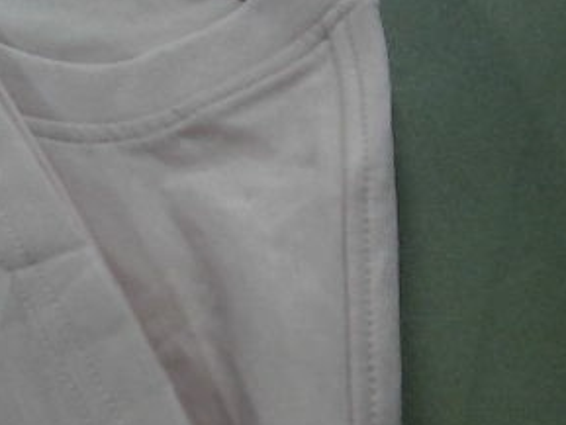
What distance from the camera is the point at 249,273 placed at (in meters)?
0.209

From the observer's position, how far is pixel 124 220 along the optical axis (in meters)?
0.215

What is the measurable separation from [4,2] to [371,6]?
0.093 m

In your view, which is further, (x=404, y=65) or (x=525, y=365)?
(x=404, y=65)

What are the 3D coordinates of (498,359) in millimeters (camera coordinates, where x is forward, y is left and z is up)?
(204, -48, -33)

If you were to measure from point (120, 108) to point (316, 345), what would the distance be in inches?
3.01

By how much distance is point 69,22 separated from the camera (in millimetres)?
230

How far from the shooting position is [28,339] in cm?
20.6

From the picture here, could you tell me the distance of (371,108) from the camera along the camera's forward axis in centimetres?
21.9

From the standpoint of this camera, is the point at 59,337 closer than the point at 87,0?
Yes

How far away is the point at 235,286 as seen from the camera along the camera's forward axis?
0.209 metres

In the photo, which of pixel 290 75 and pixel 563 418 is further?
pixel 290 75

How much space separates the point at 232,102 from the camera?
0.221 metres

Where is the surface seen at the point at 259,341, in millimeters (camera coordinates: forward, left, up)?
(200, 5, -29)

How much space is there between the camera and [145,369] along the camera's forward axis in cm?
20.3

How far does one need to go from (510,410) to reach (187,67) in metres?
0.111

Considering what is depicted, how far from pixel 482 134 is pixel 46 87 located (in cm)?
10.7

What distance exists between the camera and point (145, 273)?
0.695 feet

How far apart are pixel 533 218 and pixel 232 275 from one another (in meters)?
0.071

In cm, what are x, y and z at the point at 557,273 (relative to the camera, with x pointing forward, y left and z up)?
(20.9, -6.2, -1.4)
